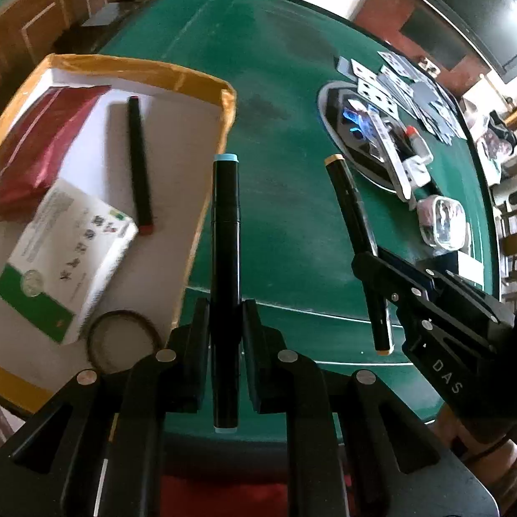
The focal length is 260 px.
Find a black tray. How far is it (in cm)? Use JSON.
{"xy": [357, 141], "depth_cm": 30.3}
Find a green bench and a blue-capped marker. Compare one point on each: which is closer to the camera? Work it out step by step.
Green bench: pixel (290, 120), depth ≈ 29.0 cm
Blue-capped marker: pixel (226, 266), depth ≈ 11.7 cm
Depths: 11.7 < 29.0
Answer: blue-capped marker
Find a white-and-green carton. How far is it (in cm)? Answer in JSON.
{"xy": [68, 262], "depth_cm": 14.8}
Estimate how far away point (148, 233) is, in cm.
20.8
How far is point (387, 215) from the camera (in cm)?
28.5
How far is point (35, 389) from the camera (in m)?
0.153
